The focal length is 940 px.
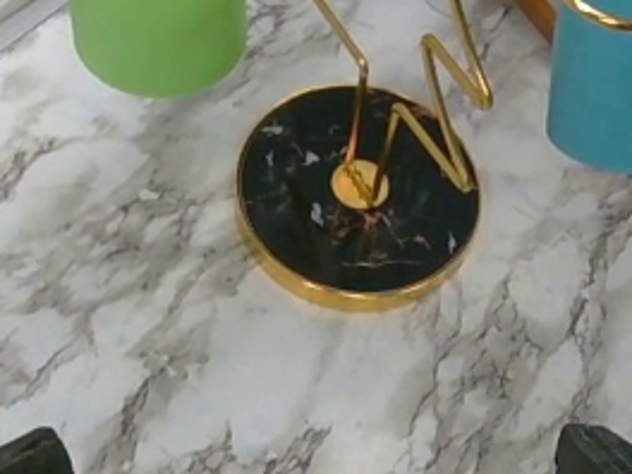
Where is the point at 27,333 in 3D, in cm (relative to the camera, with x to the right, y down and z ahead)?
(-16.6, 5.6, 54.5)

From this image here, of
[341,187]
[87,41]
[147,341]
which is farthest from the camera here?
[341,187]

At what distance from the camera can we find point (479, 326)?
572 mm

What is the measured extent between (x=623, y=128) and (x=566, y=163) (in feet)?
0.829

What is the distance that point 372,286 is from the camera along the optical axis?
55.7 cm

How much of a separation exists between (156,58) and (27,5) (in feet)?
0.882

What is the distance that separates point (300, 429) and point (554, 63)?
0.812ft

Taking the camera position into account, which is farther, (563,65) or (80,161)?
(80,161)

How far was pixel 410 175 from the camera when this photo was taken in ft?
1.956

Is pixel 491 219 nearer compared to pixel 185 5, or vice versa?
pixel 185 5

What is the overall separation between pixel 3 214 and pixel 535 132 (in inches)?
13.79

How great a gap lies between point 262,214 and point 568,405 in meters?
0.217

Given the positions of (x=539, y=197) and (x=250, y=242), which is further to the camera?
(x=539, y=197)

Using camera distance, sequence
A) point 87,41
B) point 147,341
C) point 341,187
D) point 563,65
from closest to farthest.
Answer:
point 563,65 < point 87,41 < point 147,341 < point 341,187

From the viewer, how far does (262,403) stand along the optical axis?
21.10 inches

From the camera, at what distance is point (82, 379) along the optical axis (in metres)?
0.534

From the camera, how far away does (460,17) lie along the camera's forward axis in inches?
16.48

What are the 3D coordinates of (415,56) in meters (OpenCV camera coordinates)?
(0.070, -0.125, 0.669)

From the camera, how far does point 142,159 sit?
23.95 inches

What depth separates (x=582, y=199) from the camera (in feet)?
2.045

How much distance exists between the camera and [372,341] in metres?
0.561

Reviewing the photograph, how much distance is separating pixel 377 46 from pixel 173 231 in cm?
20.2

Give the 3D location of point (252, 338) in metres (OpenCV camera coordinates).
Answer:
(-0.037, 0.061, 0.555)
